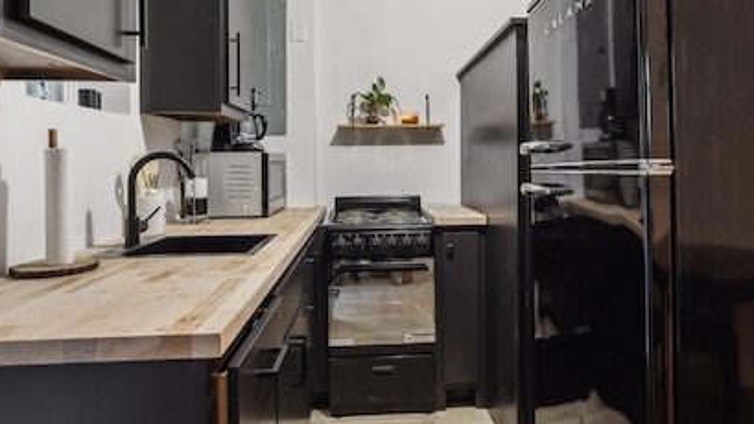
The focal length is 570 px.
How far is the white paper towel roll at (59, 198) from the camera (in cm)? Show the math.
Endpoints: (58, 146), (60, 264)
True span ≈ 29.0 cm
Apparent span = √((60 − 58)² + (264 − 146)²) = 118 px
Distance from the camera = focal length × true span ÷ apparent span = 570 × 29.0 ÷ 118 = 140.1 cm
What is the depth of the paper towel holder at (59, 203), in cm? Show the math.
Endpoints: (54, 128), (11, 278)
True span ≈ 36.7 cm
Apparent span = √((54 − 11)² + (278 − 128)²) = 156 px
Distance from the camera = focal length × true span ÷ apparent span = 570 × 36.7 ÷ 156 = 134.1 cm
